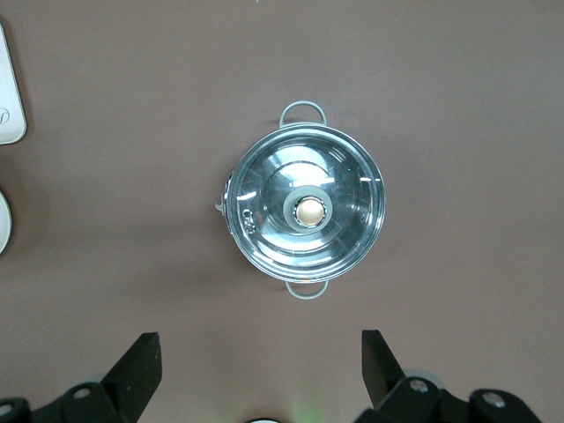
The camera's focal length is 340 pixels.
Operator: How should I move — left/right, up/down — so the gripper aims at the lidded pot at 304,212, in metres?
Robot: right by 0.041 m, then up by 0.025 m
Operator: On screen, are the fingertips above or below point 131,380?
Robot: above
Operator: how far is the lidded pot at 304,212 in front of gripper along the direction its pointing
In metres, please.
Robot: approx. 0.300 m
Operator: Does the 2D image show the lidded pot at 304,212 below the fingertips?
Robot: no
